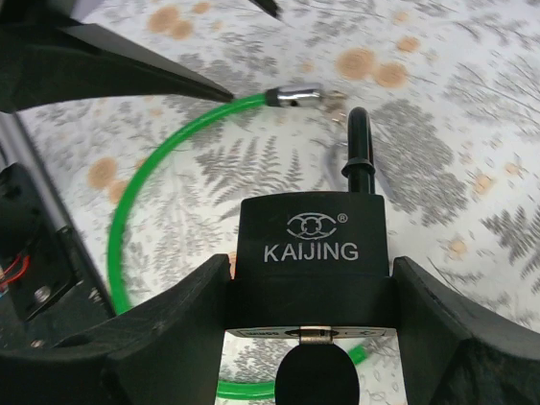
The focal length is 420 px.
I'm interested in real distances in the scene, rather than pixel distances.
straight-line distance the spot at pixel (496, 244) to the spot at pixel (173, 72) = 26.2 centimeters
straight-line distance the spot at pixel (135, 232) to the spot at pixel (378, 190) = 24.8 centimeters
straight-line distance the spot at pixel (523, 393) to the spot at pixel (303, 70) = 42.1 centimeters
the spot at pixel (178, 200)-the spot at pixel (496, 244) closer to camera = the spot at pixel (496, 244)
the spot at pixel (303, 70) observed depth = 44.0 centimeters
